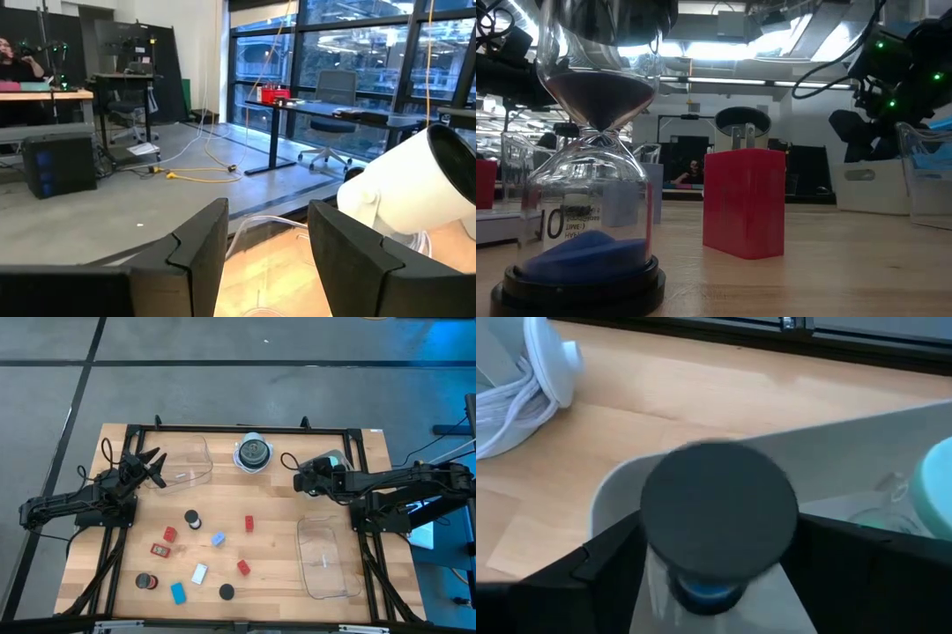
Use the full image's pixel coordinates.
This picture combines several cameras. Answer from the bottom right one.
(1) Would the small hourglass @ (718, 524) make it through a 6 cm-wide passage?
a. Yes
b. No
Solution: a. Yes
